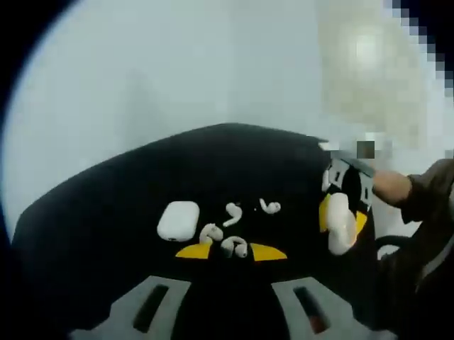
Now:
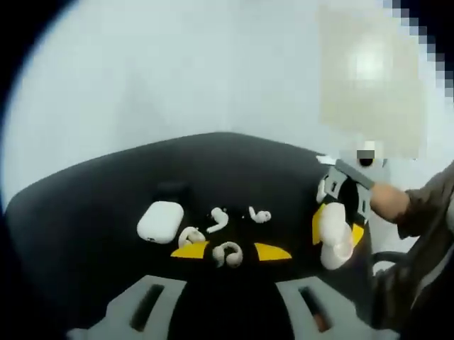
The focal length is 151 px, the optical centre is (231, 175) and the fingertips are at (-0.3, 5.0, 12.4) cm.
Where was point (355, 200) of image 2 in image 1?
[357, 188]
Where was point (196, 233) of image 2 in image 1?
[214, 229]
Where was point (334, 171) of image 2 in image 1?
[337, 160]
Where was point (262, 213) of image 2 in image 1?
[272, 204]
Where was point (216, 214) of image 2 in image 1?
[230, 209]
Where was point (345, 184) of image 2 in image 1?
[348, 173]
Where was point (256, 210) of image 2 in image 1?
[267, 201]
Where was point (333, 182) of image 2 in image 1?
[337, 171]
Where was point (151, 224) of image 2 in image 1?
[170, 224]
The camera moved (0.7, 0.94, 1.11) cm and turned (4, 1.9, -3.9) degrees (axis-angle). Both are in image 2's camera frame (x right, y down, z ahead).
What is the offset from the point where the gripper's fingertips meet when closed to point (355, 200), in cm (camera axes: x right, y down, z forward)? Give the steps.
Match in image 1: (357, 188)
Lens distortion: too large to triangulate
Depth by eye ≈ 16.1 cm
Right of the camera ≈ 17.8 cm
Down from the camera ≈ 3.6 cm
From the fingertips = (right, down, depth) - fingertips = (17.8, 3.6, 16.1) - (-0.3, 5.0, 12.4) = (18.1, -1.4, 3.7) cm
Between the fingers? no
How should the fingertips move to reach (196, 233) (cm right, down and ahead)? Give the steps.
Match in image 1: (214, 229)
Lens distortion: small
With the camera's turn undone = (214, 229) rotated by (-4, -1.9, 3.9) degrees = (204, 240)
Disparity in x = 204 - 196 = 8 px, too small to triangulate
Depth by eye ≈ 13.4 cm
Right of the camera ≈ -3.4 cm
Down from the camera ≈ 5.6 cm
From the fingertips = (right, down, depth) - fingertips = (-3.4, 5.6, 13.4) - (-0.3, 5.0, 12.4) = (-3.1, 0.6, 1.0) cm
Between the fingers? maybe
